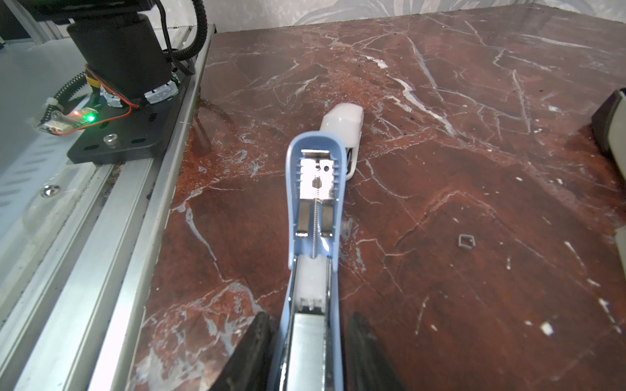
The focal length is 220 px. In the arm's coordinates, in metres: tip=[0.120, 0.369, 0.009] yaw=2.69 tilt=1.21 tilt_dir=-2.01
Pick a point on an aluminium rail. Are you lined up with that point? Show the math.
Aluminium rail: at (101, 237)
Spot straight below the gripper: (302, 323)
Error right in the picture ~ -0.123 m
Error up in the picture ~ 0.049 m
Picture right, in the arm's axes = (cos(yaw), sin(yaw)) = (cos(2.69), sin(2.69)) = (-0.900, 0.436)
Picture up, in the arm's axes = (-sin(yaw), cos(yaw)) = (-0.436, -0.900)
Move = error right * picture right + error up * picture up = -0.123 * (-0.900, 0.436) + 0.049 * (-0.436, -0.900) = (0.089, -0.098) m
Target = tip + move = (0.120, 0.369) + (0.089, -0.098) = (0.209, 0.271) m
Length of the move = sqrt(0.089**2 + (-0.098)**2) = 0.132 m
Lined up (within 0.02 m)? 0.132 >= 0.02, so no
